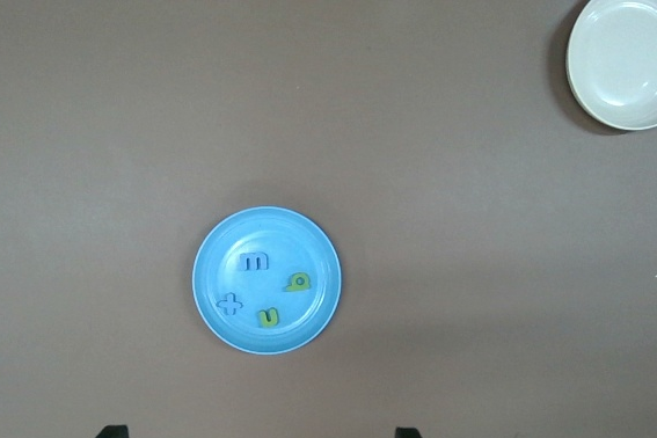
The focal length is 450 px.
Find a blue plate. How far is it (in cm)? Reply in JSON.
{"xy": [267, 267], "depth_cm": 62.1}
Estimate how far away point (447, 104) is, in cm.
62.0
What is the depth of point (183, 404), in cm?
63.7
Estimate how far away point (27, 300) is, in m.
0.611
